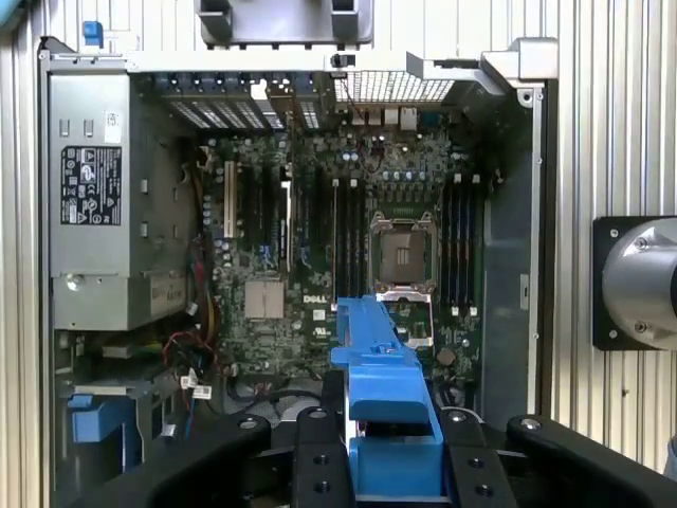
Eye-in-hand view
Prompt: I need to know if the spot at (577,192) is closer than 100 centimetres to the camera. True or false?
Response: True.

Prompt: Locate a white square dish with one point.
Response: No white square dish in view.

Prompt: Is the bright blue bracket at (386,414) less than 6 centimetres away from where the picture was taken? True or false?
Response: False.

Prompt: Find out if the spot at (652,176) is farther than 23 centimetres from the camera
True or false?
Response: True.

